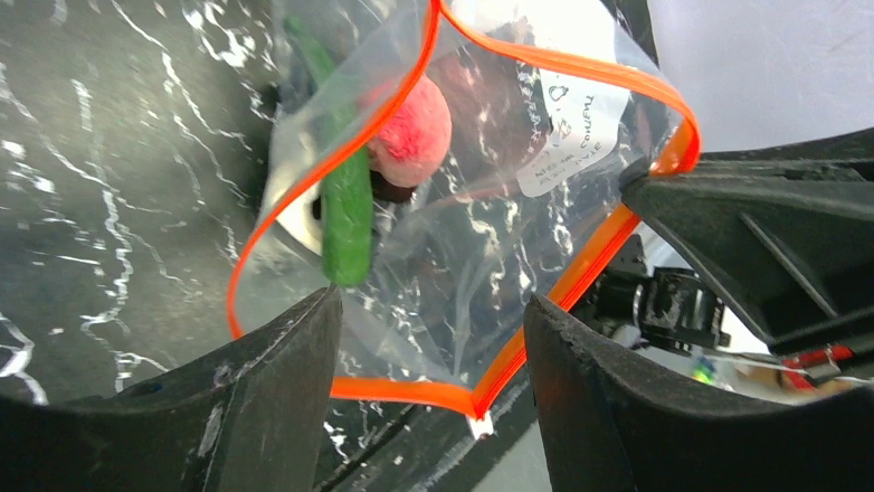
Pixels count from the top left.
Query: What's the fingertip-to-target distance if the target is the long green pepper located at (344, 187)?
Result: Around 14.8 cm
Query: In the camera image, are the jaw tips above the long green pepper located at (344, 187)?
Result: No
